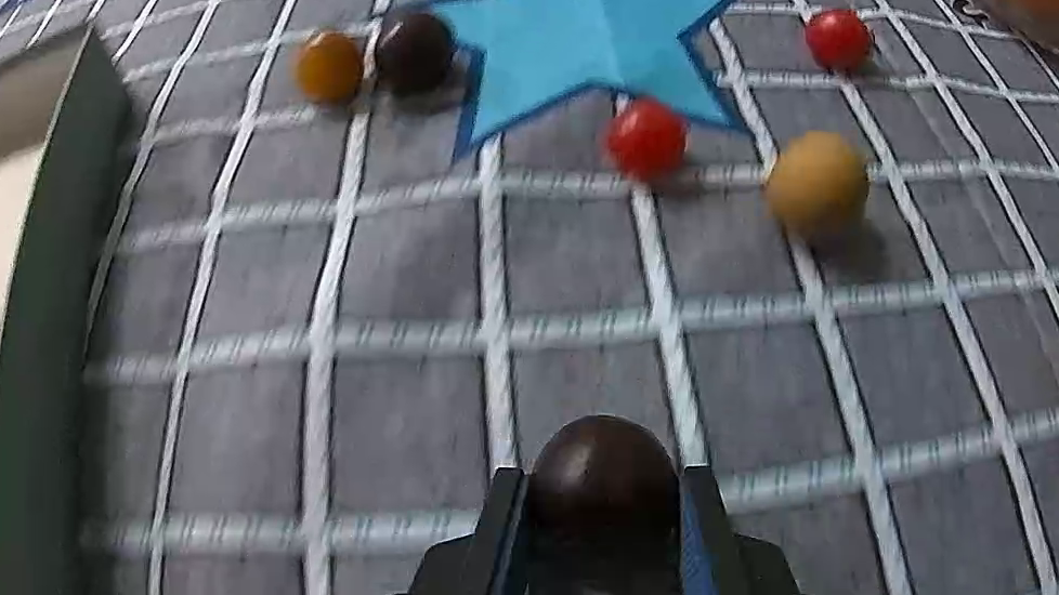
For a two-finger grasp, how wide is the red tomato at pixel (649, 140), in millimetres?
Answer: ~21 millimetres
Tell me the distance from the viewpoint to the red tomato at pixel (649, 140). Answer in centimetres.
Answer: ~16.7 centimetres
